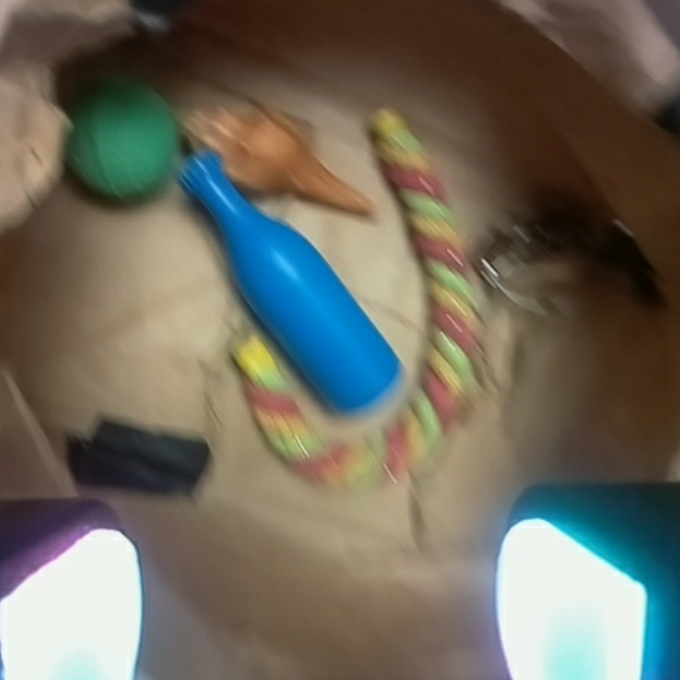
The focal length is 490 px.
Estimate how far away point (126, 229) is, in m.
0.19
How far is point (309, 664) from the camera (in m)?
0.21
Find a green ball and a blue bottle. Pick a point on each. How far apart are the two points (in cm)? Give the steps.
Green ball: pixel (122, 150), depth ≈ 16.2 cm
Blue bottle: pixel (287, 282), depth ≈ 17.7 cm
Gap across the image ≈ 7.0 cm
Depth gap = 17.7 - 16.2 = 1.5 cm
Straight-line distance = √(gap across the image² + depth gap²) = √(7.0² + 1.5²) = 7.2 cm
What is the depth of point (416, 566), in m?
0.22
